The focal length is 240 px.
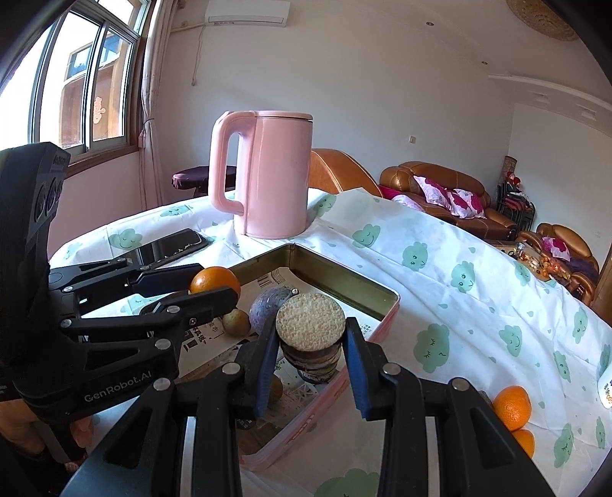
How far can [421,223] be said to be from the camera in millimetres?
398

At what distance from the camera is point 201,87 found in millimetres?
1571

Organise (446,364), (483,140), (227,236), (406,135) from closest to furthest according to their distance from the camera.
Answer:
(446,364) → (227,236) → (406,135) → (483,140)

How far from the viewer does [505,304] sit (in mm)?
281

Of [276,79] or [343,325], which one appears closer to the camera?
[343,325]

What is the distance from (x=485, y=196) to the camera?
2.74 m

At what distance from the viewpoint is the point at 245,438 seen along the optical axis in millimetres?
125

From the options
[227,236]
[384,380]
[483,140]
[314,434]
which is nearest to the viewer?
[384,380]

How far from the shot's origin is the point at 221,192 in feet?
1.07

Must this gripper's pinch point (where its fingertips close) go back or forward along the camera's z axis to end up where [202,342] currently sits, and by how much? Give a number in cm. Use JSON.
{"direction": "forward", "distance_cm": 6.5}

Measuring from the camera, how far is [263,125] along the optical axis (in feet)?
1.00

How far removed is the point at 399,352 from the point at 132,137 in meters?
2.21

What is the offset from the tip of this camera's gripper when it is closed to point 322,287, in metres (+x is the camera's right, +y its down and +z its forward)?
(0.015, -0.007, 0.157)

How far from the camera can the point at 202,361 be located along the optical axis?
0.584 ft

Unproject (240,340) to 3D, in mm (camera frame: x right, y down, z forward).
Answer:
(-64, 72, 207)

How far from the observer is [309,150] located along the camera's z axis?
366 mm

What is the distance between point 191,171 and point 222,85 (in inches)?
36.57

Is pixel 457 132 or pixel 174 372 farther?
pixel 457 132

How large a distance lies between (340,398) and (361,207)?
35.7cm

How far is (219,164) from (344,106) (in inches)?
93.23

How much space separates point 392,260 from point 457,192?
2827 mm

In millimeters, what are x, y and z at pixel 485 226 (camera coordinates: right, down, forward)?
(2087, -444, 2188)

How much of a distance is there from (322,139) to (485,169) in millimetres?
2937

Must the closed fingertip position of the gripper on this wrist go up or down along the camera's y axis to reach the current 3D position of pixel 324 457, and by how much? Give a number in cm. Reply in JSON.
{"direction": "down", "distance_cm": 9.8}

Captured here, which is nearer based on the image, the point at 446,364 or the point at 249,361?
the point at 249,361

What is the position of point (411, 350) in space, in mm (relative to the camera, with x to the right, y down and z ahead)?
(105, 90, 214)

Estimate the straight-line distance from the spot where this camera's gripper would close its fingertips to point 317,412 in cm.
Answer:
6.0
